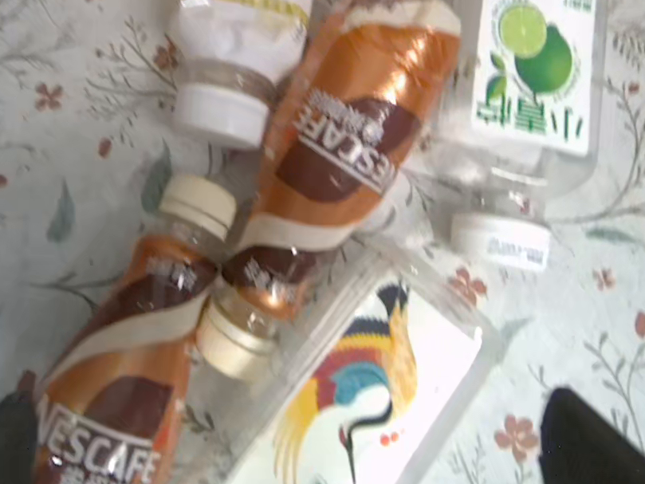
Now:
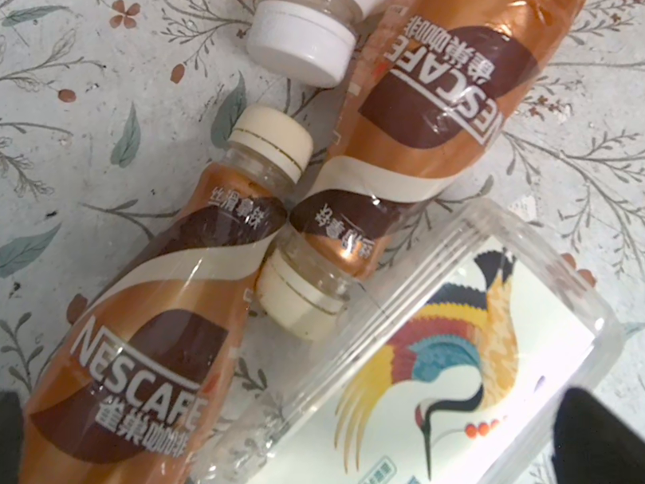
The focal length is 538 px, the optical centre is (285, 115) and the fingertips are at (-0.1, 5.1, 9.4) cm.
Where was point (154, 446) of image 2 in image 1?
out of view
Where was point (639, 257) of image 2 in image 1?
[520, 262]
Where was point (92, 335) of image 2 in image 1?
[47, 412]
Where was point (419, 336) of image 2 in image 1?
[337, 367]
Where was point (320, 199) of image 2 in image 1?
[247, 255]
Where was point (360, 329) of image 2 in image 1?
[289, 366]
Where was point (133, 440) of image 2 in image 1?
out of view
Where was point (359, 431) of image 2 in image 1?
[294, 458]
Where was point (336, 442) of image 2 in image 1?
[275, 471]
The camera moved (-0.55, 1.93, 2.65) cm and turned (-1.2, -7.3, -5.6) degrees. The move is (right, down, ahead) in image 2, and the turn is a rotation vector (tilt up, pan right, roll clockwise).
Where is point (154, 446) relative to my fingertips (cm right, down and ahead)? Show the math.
Same point in image 1: out of view, so can't triangulate
Depth: about 16.0 cm
Right of the camera: about -3.9 cm
Down from the camera: about 9.2 cm
Offset = (right, down, depth) - fingertips = (-3.9, 9.2, 16.0) - (-0.1, 5.1, 9.4) = (-3.8, 4.1, 6.6) cm
Is that point where the fingertips would close? no
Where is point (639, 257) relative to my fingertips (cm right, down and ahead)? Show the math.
Same point in image 1: (520, 262)
Lens distortion: small
With the camera's turn undone = (520, 262) rotated by (1.2, 7.3, 5.6) degrees = (589, 286)
Disparity in x = 589 - 639 = -50 px
Pixels from centre = 589 - 285 = 304 px
Depth = (focal length * move right - pixels from centre * move ahead) / disparity = (538 * (-0.55) - 304 * 2.65) / (-50) = (-295.9 - 805.6) / (-50) = -1101.5 / (-50) = 22.0 cm
Right of the camera: about 14.5 cm
Down from the camera: about 5.4 cm
Offset = (right, down, depth) - fingertips = (14.5, 5.4, 22.0) - (-0.1, 5.1, 9.4) = (14.6, 0.3, 12.6) cm
Is that point where the fingertips would close? no
